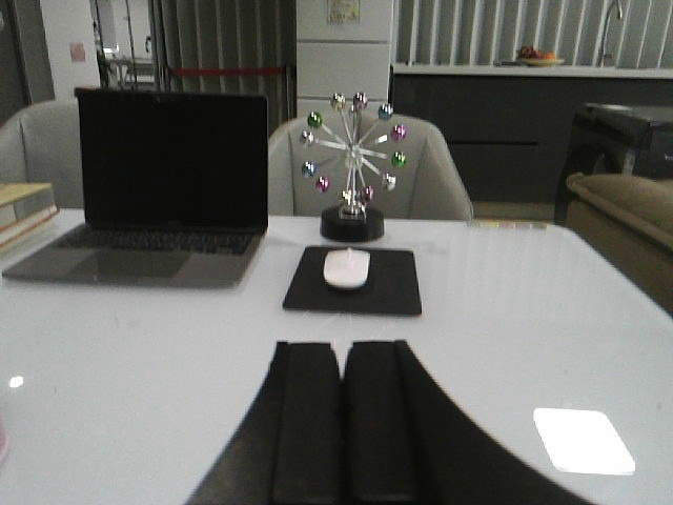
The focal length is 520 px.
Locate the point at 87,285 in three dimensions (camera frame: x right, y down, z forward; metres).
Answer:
(-0.308, 0.057, 0.654)

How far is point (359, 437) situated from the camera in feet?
0.290

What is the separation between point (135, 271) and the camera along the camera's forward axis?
67.3cm

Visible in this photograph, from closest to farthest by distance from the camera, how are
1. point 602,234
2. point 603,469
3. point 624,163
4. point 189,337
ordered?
1. point 603,469
2. point 189,337
3. point 602,234
4. point 624,163

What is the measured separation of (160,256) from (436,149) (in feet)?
1.864

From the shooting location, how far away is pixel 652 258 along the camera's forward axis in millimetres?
1224

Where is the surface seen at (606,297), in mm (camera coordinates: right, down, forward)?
(340, 71, 651)

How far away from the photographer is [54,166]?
119.6 centimetres

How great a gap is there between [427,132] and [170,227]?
1.748ft

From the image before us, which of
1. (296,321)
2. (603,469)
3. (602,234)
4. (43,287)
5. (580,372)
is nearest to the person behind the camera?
(603,469)

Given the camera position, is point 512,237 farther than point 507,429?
Yes

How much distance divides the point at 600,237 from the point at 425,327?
1.091 metres

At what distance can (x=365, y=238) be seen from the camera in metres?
0.816

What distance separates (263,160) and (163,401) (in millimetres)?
457

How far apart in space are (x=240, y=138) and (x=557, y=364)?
0.552 m

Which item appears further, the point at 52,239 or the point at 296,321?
the point at 52,239

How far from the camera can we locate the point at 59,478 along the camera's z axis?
367 mm

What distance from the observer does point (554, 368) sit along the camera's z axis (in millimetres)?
503

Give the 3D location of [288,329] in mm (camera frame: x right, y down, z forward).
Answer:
(-49, 97, 563)

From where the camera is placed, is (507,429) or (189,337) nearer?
(507,429)

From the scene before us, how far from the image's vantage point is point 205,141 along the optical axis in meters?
0.817

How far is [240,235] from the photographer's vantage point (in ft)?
2.660

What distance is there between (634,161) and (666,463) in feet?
4.958
